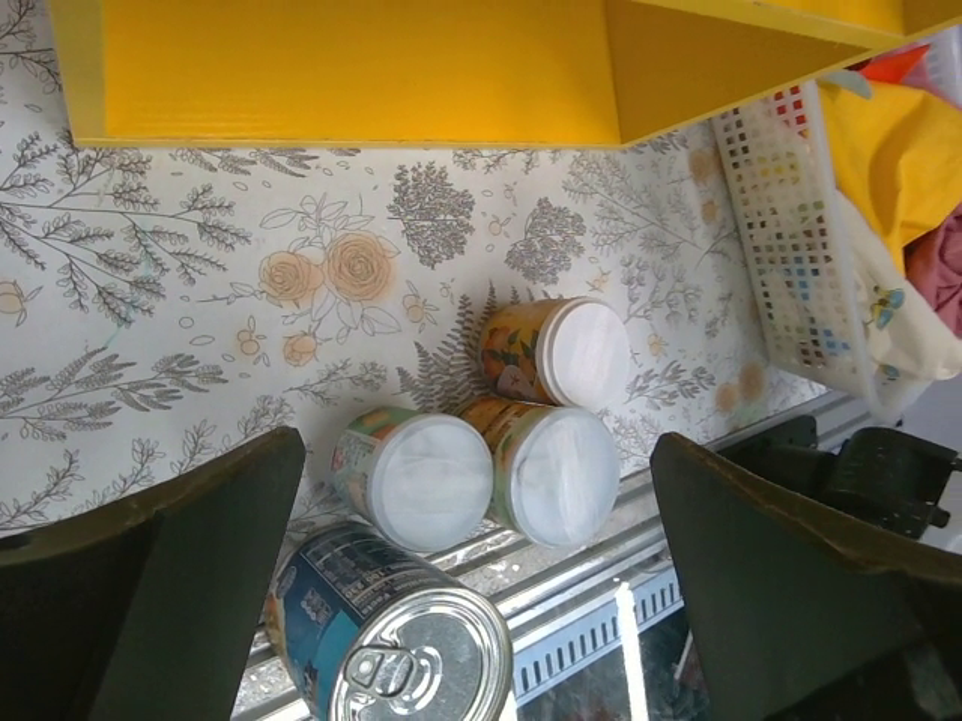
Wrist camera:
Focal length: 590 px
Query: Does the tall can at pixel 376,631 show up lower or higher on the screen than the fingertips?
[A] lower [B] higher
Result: [A] lower
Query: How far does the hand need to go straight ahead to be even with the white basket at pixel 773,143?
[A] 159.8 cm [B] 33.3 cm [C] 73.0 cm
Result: [B] 33.3 cm
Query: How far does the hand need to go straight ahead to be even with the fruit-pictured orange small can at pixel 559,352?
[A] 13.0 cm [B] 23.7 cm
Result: [A] 13.0 cm
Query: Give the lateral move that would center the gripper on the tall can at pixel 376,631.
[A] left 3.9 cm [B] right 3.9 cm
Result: [A] left 3.9 cm
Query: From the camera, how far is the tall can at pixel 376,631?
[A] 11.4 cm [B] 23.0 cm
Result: [B] 23.0 cm
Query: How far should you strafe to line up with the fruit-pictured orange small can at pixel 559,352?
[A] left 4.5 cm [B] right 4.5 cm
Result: [B] right 4.5 cm
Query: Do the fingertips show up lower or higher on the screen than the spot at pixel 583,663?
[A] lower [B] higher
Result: [B] higher
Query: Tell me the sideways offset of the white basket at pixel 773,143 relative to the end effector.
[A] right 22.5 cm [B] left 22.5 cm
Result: [A] right 22.5 cm
